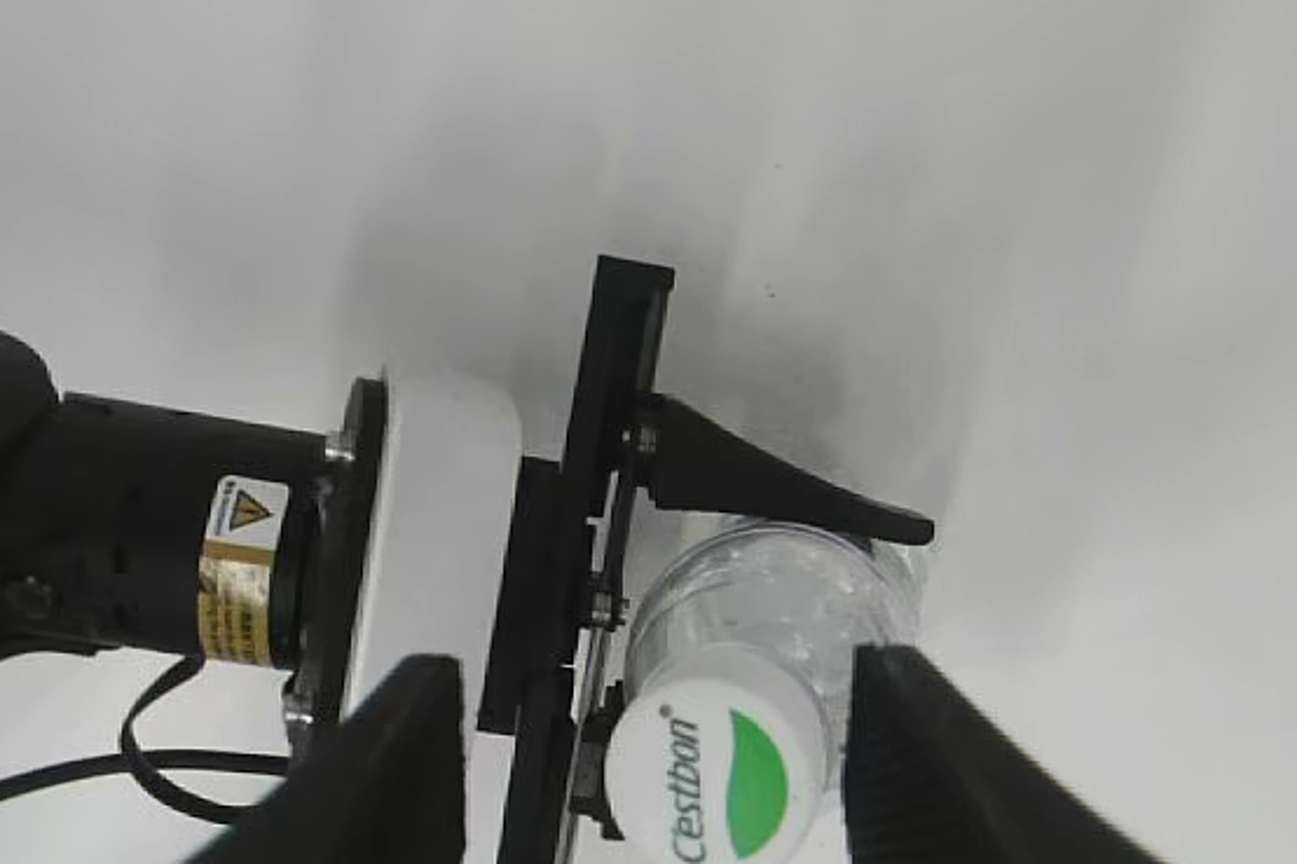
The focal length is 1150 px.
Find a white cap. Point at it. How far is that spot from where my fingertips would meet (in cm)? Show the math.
Where the fingertips would meet: at (658, 733), depth ≈ 12.1 cm
White cap: at (717, 764), depth ≈ 15.7 cm
Forward = object depth − fingertip depth = 15.7 − 12.1 = 3.6 cm
Right of the fingertips ≈ 0.8 cm
Down from the fingertips ≈ 1.2 cm
Total distance = √(forward² + right² + down²) = √(3.6² + 0.8² + 1.2²) = 3.9 cm
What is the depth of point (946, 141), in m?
0.317
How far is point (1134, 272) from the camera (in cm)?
31.0
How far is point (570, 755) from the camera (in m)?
0.273
